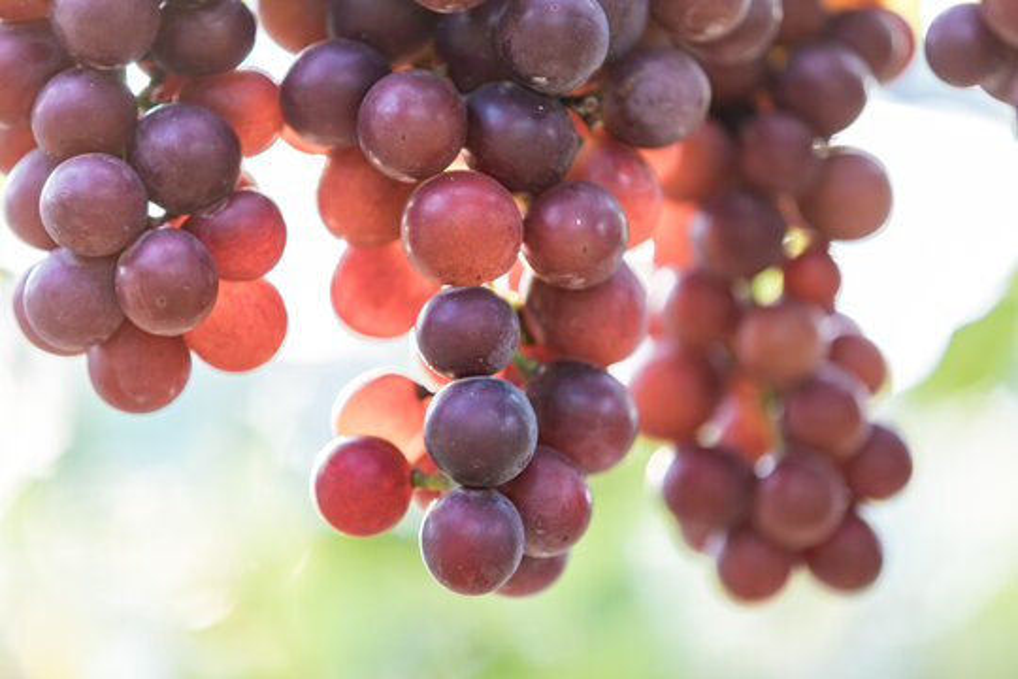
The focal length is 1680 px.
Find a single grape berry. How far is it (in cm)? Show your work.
Location: (481, 430)
Edge pixels: (425, 421), (536, 442)
Size in pixels = √((536 − 425)² + (442 − 421)²) = 113 px
Physical size ≈ 1.8 cm
Distance = focal length × physical size ÷ size in pixels = 1680 × 1.8 ÷ 113 = 26.8 cm
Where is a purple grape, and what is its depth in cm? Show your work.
Location: (519, 136)
Edge pixels: (468, 100), (566, 170)
Size in pixels = √((566 − 468)² + (170 − 100)²) = 120 px
Physical size ≈ 2.0 cm
Distance = focal length × physical size ÷ size in pixels = 1680 × 2.0 ÷ 120 = 28.0 cm
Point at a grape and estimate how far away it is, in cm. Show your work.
Location: (589, 317)
Edge pixels: (525, 319), (647, 315)
Size in pixels = √((647 − 525)² + (319 − 315)²) = 122 px
Physical size ≈ 2.2 cm
Distance = focal length × physical size ÷ size in pixels = 1680 × 2.2 ÷ 122 = 30.3 cm
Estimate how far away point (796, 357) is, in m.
0.37
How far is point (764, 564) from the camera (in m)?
0.38
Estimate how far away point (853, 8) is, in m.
0.36
